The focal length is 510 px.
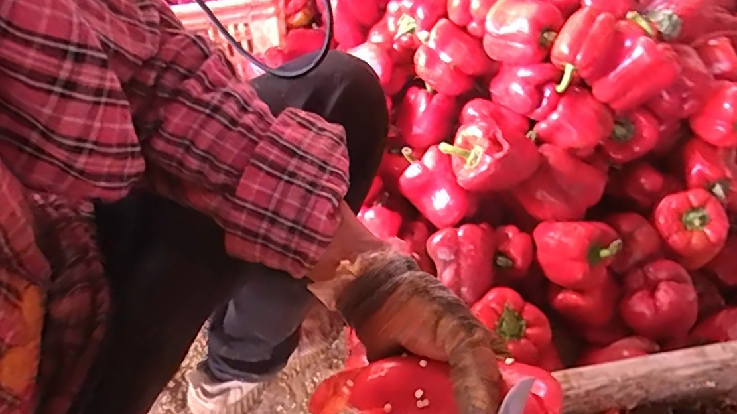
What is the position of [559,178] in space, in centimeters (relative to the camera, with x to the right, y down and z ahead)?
(26.5, -3.9, 69.7)

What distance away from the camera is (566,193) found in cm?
68.7

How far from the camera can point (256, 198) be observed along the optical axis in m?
0.337

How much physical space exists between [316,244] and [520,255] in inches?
18.24

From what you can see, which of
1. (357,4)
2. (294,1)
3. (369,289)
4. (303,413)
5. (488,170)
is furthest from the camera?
(294,1)

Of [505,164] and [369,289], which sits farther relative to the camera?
[505,164]

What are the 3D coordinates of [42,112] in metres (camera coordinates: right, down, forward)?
(-0.154, -0.045, 0.249)

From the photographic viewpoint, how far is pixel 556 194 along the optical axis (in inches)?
27.57

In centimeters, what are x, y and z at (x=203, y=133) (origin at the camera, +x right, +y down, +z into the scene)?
(-10.8, -4.8, 34.2)

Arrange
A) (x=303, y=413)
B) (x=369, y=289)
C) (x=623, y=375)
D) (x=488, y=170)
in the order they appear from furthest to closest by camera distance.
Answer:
(x=303, y=413), (x=488, y=170), (x=623, y=375), (x=369, y=289)

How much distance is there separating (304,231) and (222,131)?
0.086 metres

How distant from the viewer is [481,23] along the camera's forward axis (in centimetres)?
77.2

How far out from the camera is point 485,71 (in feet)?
2.620

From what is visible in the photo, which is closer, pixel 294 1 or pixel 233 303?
pixel 233 303

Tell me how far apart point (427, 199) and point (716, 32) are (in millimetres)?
550

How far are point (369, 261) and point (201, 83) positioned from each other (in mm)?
164

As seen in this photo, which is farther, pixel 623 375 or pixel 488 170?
pixel 488 170

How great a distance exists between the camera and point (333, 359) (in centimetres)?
79.0

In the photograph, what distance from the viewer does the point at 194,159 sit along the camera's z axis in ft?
1.114

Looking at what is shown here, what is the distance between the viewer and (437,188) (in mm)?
735

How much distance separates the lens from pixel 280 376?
0.768 metres

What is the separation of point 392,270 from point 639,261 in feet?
1.746

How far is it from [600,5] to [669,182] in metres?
0.289
